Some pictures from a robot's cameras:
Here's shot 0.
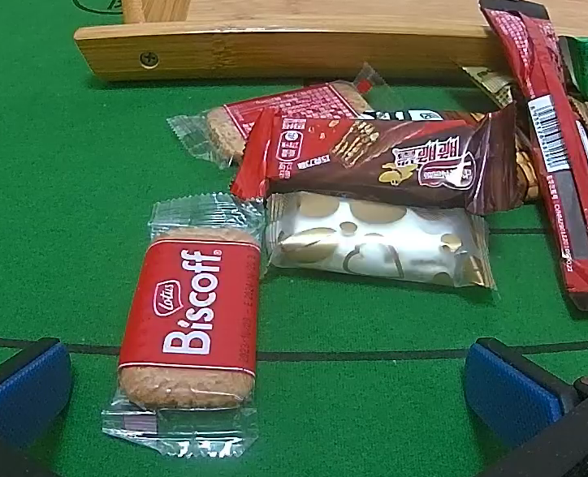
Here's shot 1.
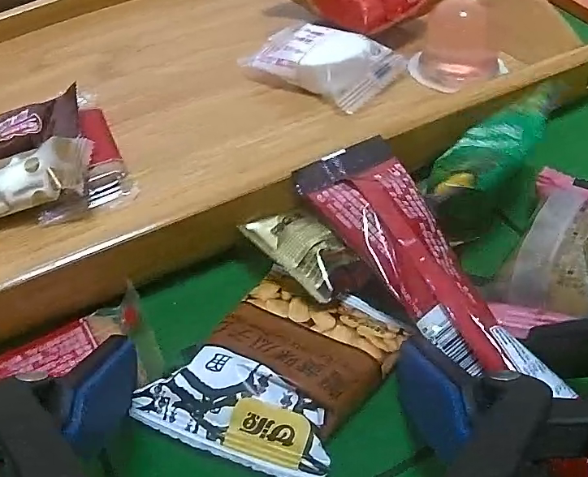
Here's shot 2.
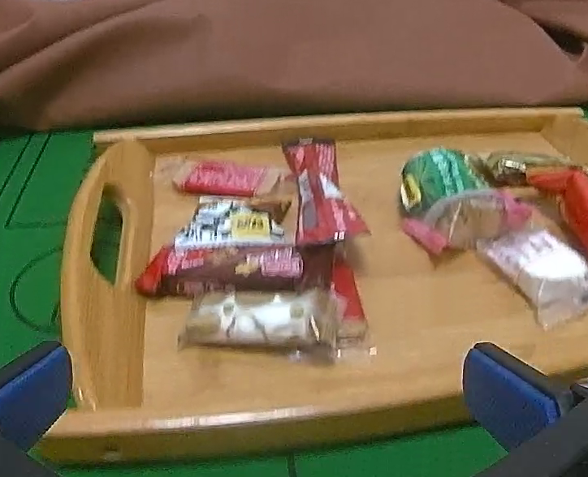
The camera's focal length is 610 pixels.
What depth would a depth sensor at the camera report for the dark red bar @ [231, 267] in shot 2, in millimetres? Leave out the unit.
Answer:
277
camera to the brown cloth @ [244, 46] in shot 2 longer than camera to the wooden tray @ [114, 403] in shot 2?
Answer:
Yes
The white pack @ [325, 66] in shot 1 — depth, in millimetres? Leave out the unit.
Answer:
244
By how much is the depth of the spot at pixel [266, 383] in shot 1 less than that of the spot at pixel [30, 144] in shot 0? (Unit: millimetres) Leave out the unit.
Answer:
72
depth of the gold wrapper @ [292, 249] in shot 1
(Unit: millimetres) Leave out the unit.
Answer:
183
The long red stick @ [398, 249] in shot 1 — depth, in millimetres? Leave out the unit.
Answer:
167
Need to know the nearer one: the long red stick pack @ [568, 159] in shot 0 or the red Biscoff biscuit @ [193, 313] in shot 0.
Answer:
red Biscoff biscuit
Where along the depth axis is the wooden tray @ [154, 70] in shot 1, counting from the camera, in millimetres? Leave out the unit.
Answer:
285
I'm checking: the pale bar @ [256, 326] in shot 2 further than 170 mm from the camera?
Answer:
Yes
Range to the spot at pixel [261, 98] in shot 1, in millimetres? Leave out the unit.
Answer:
259
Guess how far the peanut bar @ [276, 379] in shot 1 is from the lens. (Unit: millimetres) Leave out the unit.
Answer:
151
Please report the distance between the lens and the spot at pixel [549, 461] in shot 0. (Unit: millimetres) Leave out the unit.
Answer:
73
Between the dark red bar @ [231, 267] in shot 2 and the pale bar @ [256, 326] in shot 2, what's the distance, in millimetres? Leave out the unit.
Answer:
39
